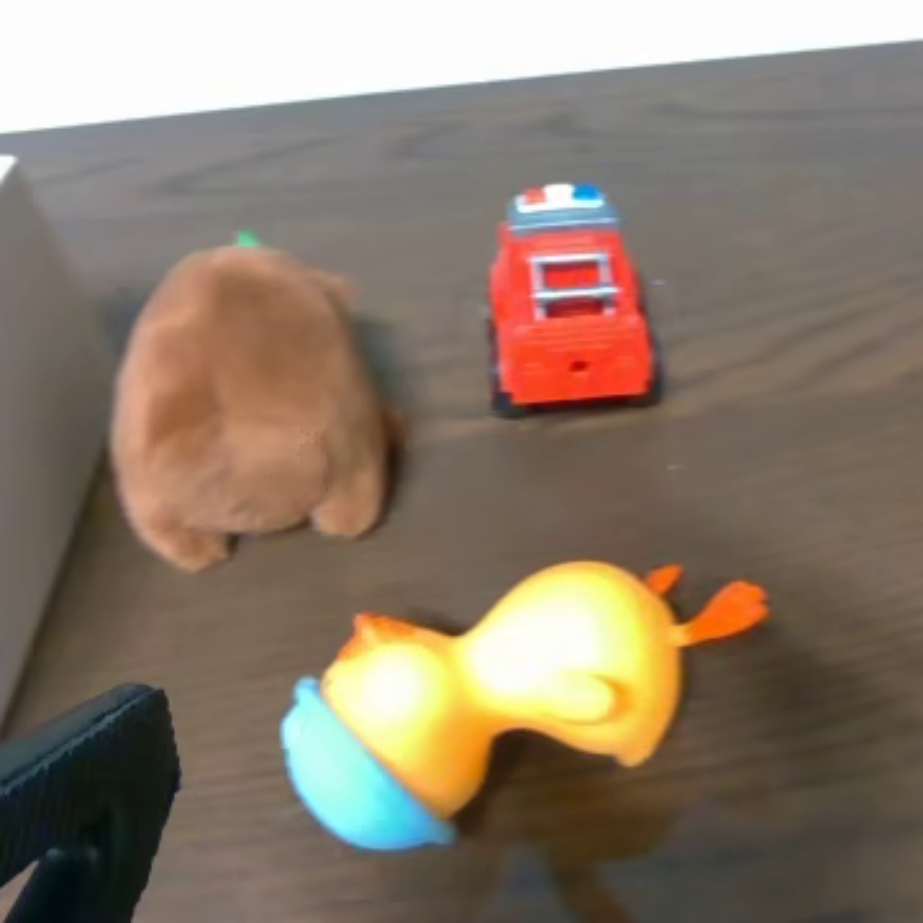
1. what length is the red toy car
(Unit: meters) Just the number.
0.084
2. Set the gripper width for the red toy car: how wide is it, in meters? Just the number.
0.056
